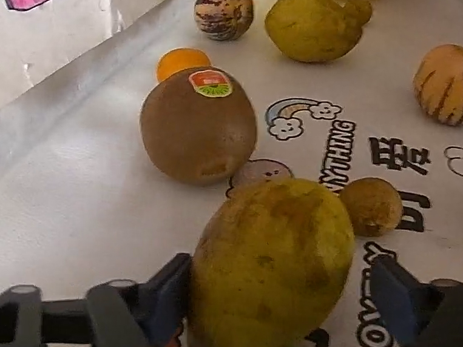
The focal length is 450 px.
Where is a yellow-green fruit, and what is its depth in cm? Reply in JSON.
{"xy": [270, 265], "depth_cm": 12.3}
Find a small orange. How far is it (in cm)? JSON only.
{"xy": [185, 54], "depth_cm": 27.2}
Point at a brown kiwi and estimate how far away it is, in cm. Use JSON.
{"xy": [199, 139], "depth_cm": 19.7}
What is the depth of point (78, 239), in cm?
18.1
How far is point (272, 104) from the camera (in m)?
0.291
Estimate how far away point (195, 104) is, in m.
0.198
